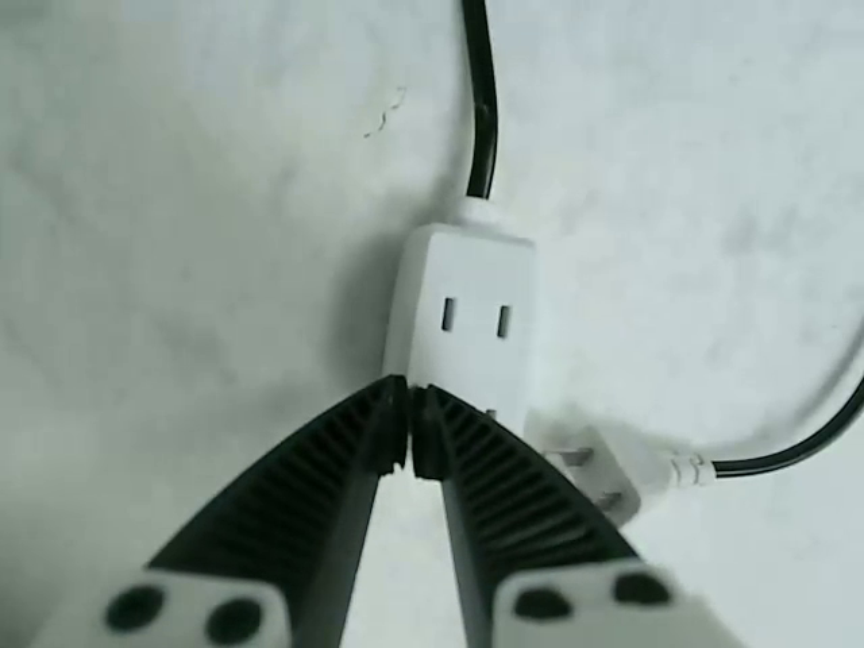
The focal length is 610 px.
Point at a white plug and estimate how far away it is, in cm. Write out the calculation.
Location: (461, 336)
Endpoints: (391, 307), (534, 330)
Size in the image = √((534 - 391)² + (330 - 307)²) = 145 px
Actual size ≈ 3.7 cm
Distance = focal length × actual size / size in the image = 610 × 3.7 / 145 = 15.6 cm
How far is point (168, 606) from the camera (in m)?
0.076
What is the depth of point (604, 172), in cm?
17.2
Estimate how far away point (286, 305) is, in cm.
15.4
